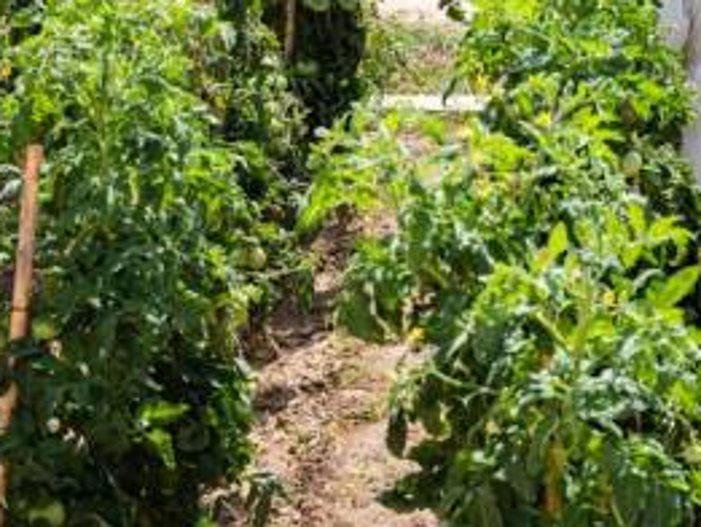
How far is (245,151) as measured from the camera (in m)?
5.84

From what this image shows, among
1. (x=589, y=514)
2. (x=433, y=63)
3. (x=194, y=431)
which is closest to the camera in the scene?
(x=589, y=514)

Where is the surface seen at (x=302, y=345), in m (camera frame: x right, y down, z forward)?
(-0.18, 0.31, 8.11)

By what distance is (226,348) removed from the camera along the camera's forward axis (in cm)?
531

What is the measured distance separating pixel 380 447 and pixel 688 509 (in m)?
2.73

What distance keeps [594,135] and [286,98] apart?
8.74 feet

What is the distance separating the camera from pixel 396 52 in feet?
34.9

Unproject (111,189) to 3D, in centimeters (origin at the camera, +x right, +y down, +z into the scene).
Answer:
(-54, -17, 485)

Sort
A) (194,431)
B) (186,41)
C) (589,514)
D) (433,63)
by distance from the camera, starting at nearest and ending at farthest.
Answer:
(589,514), (194,431), (186,41), (433,63)

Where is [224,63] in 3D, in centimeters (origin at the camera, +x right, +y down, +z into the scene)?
(-44, -70, 741)

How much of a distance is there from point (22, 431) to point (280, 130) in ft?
9.73

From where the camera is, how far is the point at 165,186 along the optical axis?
4.94 metres

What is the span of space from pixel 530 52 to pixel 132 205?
181cm

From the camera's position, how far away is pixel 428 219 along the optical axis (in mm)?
4751

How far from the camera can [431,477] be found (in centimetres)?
490

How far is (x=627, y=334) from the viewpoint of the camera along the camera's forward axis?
4.42 meters

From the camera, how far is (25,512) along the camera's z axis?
482 cm

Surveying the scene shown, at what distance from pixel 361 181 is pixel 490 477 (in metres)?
0.81

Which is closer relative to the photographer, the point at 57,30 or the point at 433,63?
the point at 57,30

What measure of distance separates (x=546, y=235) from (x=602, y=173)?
0.24 metres

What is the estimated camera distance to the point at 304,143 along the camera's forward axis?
8.62 metres
